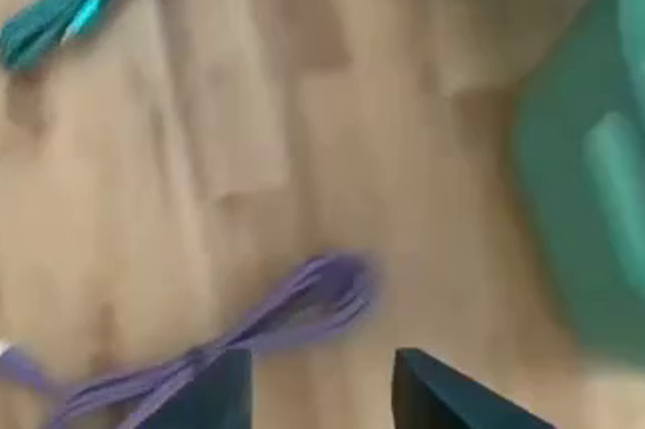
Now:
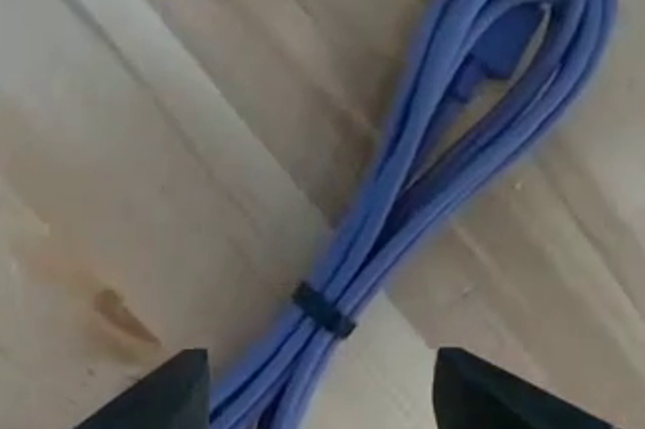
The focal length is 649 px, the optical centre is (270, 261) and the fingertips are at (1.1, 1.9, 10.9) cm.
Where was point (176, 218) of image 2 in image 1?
[160, 291]
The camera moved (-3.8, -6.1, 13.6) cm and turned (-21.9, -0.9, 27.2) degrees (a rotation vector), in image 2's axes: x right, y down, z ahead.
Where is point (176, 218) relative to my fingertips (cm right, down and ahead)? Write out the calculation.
In image 1: (160, 291)
Lens distortion: small
With the camera's turn undone = (160, 291) rotated by (21.9, 0.9, -27.2) degrees = (133, 93)
Shift in y = 93 - 218 = -125 px
Pixels from centre = 93 - 261 = -168 px
Depth = (focal length * move down - pixels from centre * move ahead) / shift = (649 * (-6.1) - (-168) * 13.6) / (-125) = (-3958.9 - (-2284.8)) / (-125) = -1674.1 / (-125) = 13.4 cm
Right of the camera = (x - centre x) * depth / focal length = (176 - 270) * 13.4 / 649 = -1.9 cm
Down from the camera = (y - centre y) * depth / focal length = (218 - 261) * 13.4 / 649 = -0.9 cm
Offset = (right, down, depth) - fingertips = (-1.9, -0.9, 13.4) - (1.1, 1.9, 10.9) = (-3.0, -2.8, 2.5) cm
Would closing now pinch that exact spot? no
